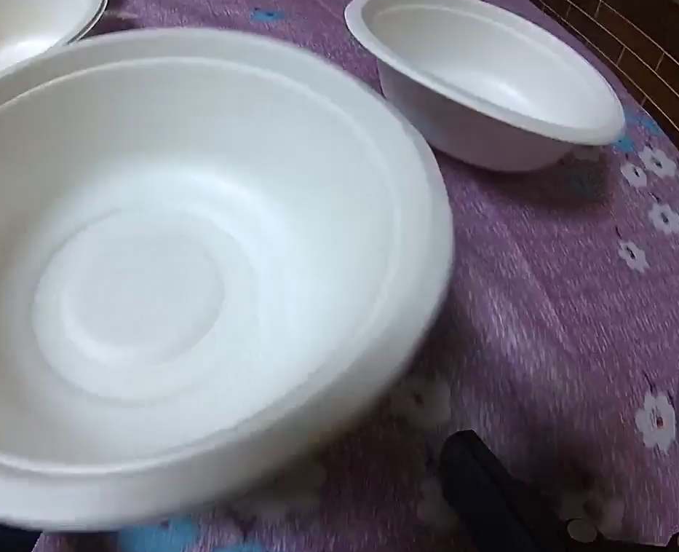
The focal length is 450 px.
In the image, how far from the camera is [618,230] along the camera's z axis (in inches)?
7.09

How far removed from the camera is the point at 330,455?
0.105 metres

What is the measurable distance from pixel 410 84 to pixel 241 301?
0.093 m

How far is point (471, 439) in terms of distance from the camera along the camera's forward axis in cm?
10.1

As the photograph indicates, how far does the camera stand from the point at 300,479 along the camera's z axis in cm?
10.0

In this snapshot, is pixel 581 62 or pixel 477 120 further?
pixel 581 62

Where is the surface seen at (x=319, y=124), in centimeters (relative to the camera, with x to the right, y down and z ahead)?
(-0.4, -4.0, 11.4)

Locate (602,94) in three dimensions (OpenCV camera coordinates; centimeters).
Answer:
(13.0, -8.7, 17.5)

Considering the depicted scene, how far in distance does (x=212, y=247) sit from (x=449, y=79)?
15.3 cm

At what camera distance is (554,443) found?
11.7 centimetres

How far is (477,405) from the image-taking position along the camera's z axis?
120 millimetres

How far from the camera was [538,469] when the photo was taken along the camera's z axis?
11.2 centimetres

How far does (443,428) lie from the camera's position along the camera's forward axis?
0.376 ft

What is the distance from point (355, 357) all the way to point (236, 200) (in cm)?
7.8

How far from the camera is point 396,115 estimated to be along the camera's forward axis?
0.340ft

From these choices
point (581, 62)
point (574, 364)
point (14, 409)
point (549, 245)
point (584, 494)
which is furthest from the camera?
point (581, 62)

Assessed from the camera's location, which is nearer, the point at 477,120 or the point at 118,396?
the point at 118,396

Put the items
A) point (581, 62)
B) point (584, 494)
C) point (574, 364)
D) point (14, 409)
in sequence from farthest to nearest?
point (581, 62)
point (574, 364)
point (584, 494)
point (14, 409)

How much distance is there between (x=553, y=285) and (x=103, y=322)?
0.151 metres

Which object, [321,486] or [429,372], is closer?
[321,486]

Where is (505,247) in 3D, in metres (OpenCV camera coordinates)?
(0.061, -0.011, 0.157)

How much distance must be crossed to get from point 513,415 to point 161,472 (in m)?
0.102

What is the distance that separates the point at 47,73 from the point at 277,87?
0.071 metres
